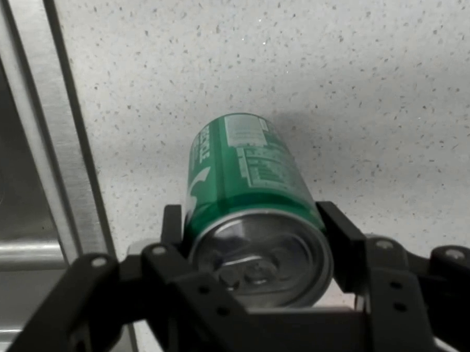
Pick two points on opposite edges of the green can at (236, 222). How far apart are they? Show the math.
True size ≈ 5.3 cm
Endpoints: (184, 245), (309, 192)
Apparent size = √((309 - 184)² + (245 - 192)²) = 136 px
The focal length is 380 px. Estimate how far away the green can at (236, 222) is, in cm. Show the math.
Depth = focal length × true size / apparent size = 380 × 5.3 / 136 = 14.8 cm
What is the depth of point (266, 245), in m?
0.138
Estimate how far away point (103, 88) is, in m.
0.277
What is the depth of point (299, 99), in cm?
27.0
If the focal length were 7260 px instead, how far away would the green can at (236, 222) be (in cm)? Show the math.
Depth = focal length × true size / apparent size = 7260 × 5.3 / 136 = 282.9 cm
